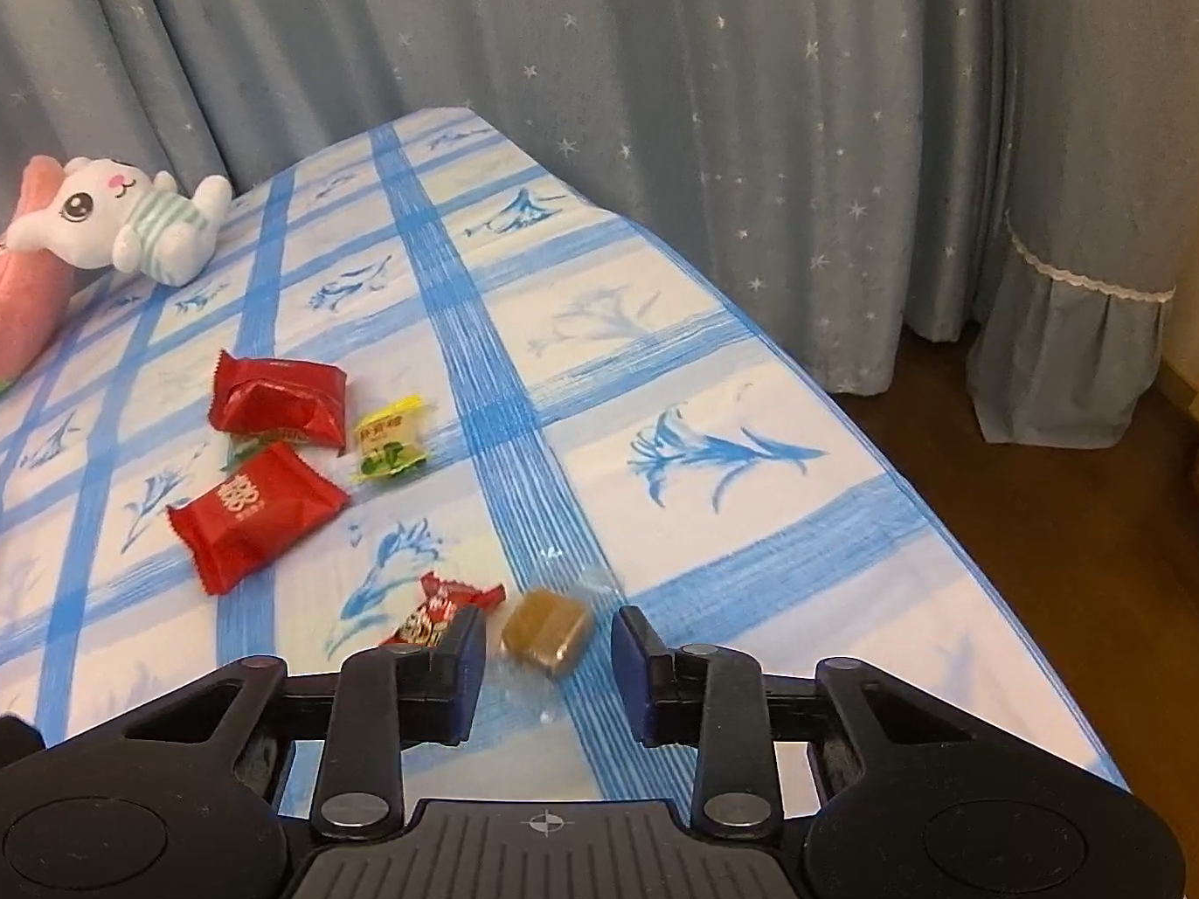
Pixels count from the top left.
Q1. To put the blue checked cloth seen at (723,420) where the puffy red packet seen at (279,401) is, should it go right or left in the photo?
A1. left

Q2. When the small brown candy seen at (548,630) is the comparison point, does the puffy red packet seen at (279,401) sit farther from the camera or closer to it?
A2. farther

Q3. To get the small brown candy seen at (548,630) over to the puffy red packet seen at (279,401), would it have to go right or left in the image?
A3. left

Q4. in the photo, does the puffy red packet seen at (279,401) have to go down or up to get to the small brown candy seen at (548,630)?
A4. down

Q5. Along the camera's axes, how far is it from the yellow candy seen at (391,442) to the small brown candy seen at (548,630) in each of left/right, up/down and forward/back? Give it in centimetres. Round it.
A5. 6 cm to the right / 5 cm down / 7 cm back

